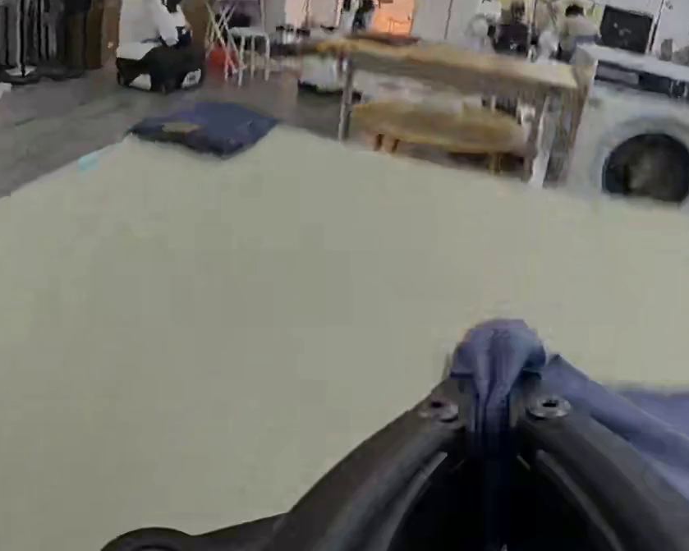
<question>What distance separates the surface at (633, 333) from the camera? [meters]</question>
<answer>0.526 m</answer>
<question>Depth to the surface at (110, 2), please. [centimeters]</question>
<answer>380.1 cm</answer>
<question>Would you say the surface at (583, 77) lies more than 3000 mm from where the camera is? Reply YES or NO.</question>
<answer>NO</answer>
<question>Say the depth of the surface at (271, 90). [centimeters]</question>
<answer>381.5 cm</answer>
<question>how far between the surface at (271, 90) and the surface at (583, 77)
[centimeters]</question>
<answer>305.0 cm</answer>
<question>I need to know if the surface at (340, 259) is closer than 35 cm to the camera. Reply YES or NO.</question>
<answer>NO</answer>
